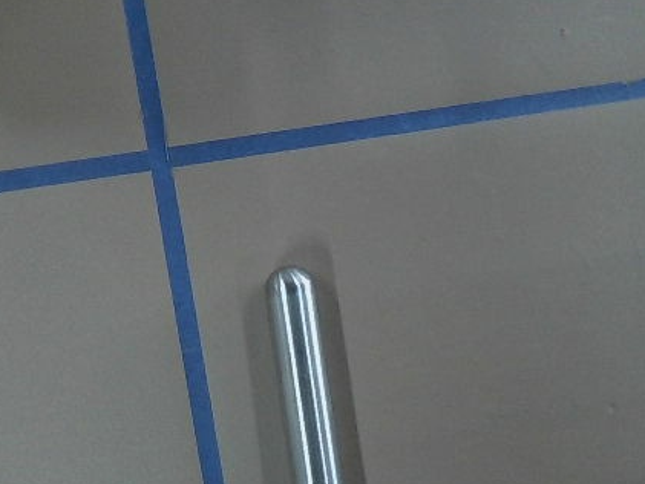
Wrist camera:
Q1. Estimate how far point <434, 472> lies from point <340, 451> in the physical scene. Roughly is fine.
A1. 49mm.

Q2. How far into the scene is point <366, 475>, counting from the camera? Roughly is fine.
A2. 353mm.

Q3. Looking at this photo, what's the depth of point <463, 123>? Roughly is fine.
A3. 352mm.

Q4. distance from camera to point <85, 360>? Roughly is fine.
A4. 335mm.

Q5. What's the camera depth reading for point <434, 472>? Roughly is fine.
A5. 356mm.

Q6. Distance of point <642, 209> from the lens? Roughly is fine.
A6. 364mm.

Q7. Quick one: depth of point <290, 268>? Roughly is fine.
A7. 341mm.

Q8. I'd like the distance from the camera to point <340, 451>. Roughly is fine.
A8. 351mm.

